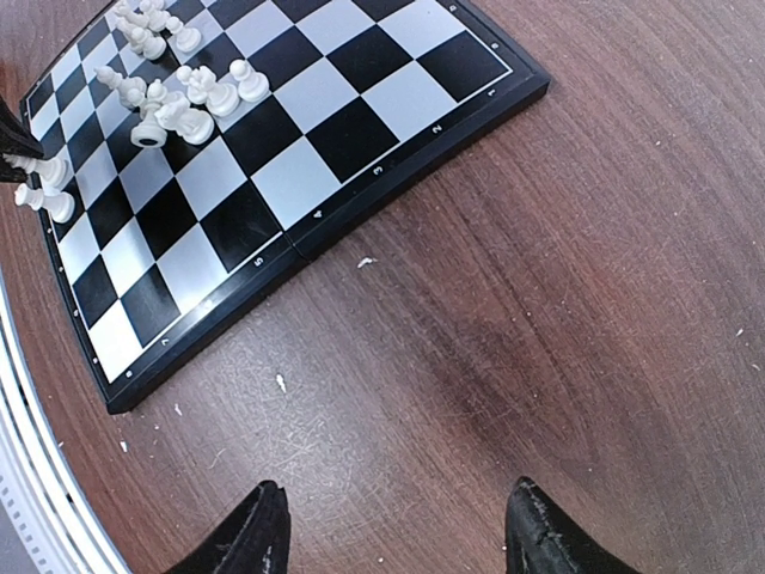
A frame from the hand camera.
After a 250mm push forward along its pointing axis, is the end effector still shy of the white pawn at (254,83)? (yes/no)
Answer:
no
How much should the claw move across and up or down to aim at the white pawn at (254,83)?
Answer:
left by 68mm, then up by 107mm
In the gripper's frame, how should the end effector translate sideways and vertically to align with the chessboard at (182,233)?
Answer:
left by 102mm, then up by 38mm
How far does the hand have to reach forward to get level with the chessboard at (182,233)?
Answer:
110mm
